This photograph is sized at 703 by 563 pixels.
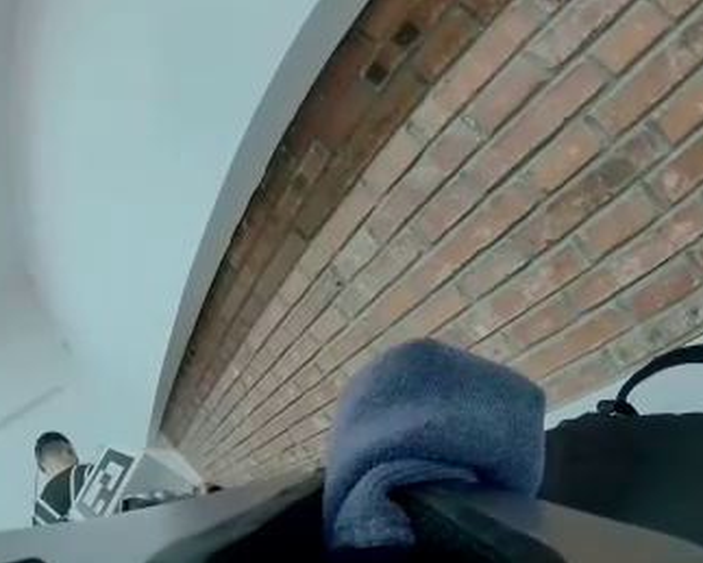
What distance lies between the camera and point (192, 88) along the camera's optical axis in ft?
1.630

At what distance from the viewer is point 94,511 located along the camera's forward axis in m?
0.147

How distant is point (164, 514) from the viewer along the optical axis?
64 mm

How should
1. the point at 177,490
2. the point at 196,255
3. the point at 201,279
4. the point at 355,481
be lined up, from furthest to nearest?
the point at 201,279
the point at 196,255
the point at 177,490
the point at 355,481

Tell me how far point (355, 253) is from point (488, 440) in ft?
1.809

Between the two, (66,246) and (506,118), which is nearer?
(506,118)

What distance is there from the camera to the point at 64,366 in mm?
1879

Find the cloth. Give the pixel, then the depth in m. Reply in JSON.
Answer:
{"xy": [425, 405], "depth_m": 0.090}

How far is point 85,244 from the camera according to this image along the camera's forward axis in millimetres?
1006

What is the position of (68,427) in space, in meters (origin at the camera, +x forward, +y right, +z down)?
(1.671, -1.911, 0.933)

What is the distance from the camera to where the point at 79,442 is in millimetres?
1650

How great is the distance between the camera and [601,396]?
0.436 m

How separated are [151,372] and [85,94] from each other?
926mm

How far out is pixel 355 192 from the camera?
1.910 ft

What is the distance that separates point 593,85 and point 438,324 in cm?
44.8

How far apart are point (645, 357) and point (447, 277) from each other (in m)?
0.353

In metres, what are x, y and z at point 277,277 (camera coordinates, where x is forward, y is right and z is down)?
(0.764, -0.175, -0.011)

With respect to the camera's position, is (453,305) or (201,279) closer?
(453,305)
